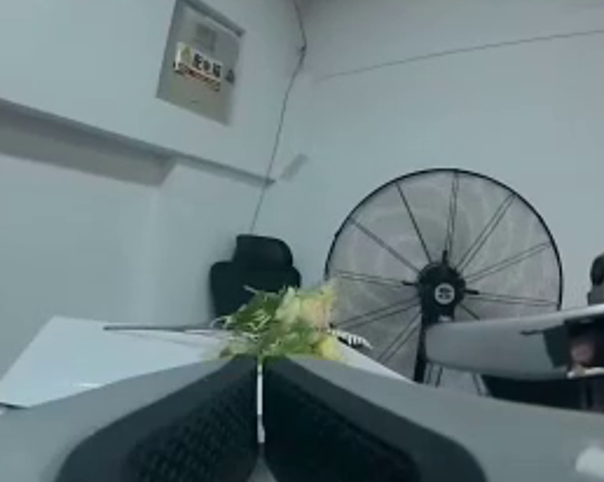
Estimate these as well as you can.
(1) Based on this photo, what's the distance between pixel <118, 298> and pixel <460, 19>? (in m)
Solution: 2.13 m
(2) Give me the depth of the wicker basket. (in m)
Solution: no wicker basket visible
(3) How far does the camera sit from the small panel? (in m)
Solution: 1.46 m
(4) Where along the depth axis is pixel <321, 64>, counting from the camera? (in m)
Solution: 1.97 m
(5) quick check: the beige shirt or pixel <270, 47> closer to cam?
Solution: not in the image
